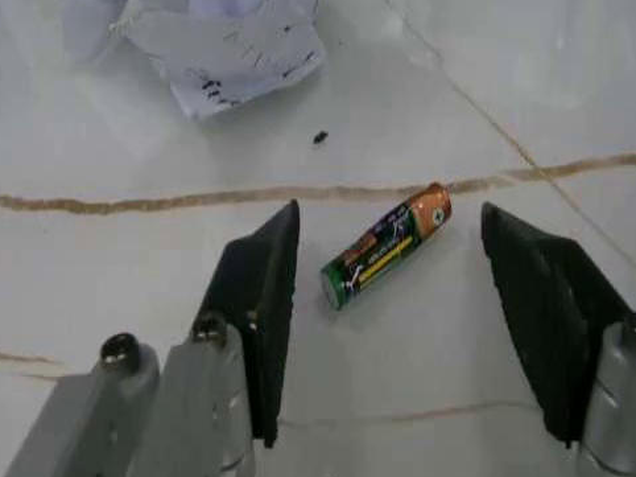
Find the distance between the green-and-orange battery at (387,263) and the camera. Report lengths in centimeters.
13.1
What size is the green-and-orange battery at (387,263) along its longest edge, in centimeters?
4.8
